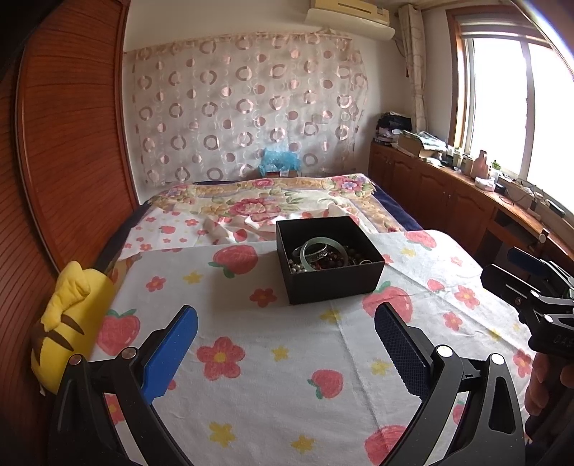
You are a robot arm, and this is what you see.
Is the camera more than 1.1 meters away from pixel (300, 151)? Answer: yes
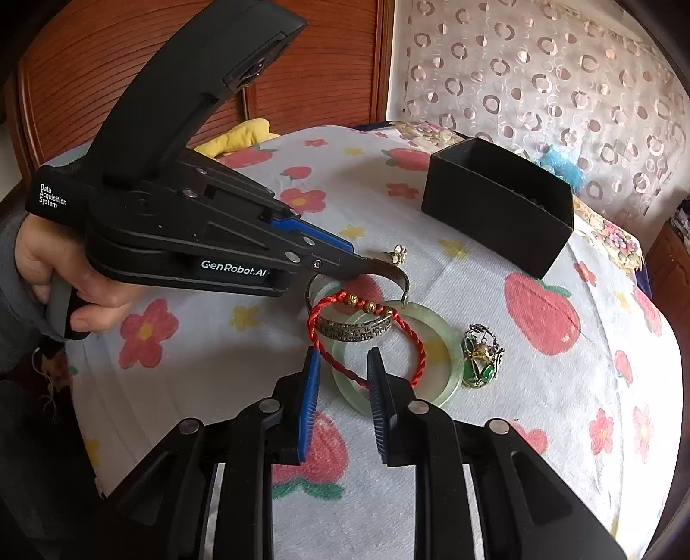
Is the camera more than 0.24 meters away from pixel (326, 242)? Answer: no
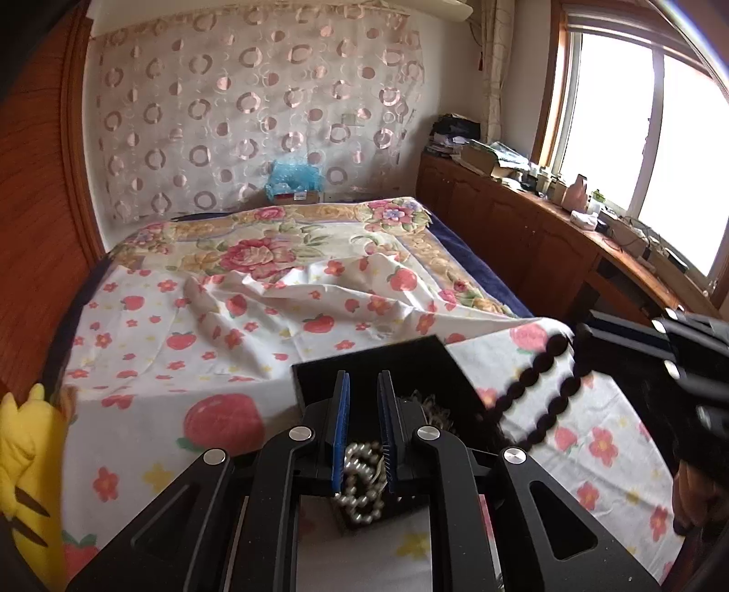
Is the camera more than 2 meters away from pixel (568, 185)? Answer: no
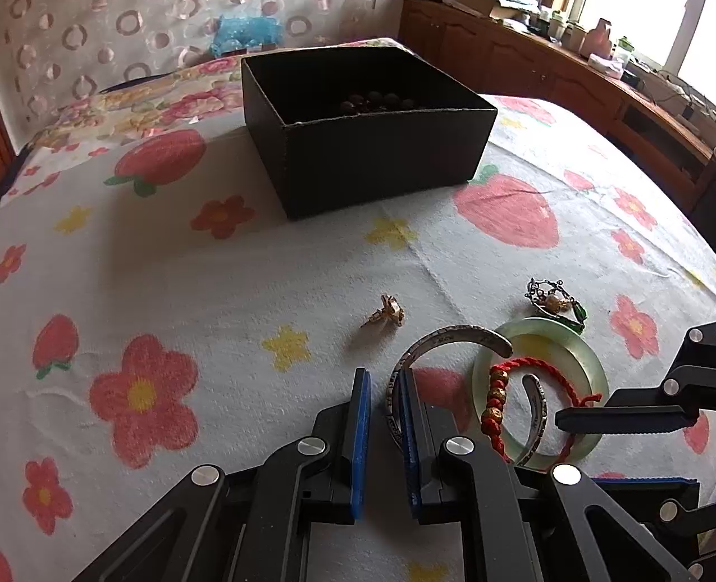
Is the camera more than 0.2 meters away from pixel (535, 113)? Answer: yes
